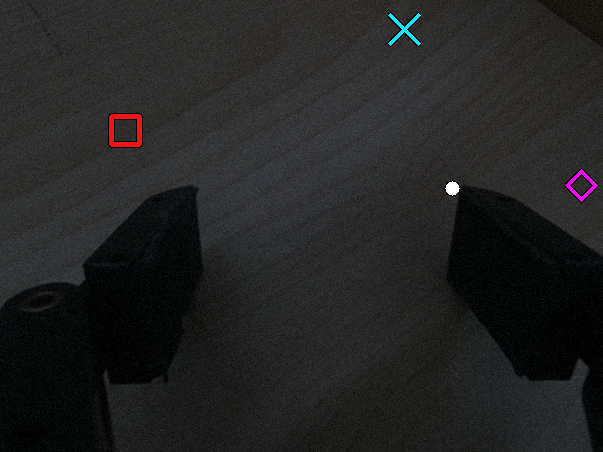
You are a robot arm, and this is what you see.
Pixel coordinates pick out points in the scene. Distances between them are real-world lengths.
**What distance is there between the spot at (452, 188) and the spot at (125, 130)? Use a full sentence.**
The real-world distance between the spot at (452, 188) and the spot at (125, 130) is approximately 0.098 m.

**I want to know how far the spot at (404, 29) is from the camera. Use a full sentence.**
Looking through the camera, the spot at (404, 29) is about 0.145 m away.

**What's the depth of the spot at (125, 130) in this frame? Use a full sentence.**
Seen from the camera, the spot at (125, 130) lies at a depth of 0.122 m.

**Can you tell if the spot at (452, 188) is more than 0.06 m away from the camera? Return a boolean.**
true

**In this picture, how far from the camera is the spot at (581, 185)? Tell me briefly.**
The spot at (581, 185) is at a depth of 0.118 m.

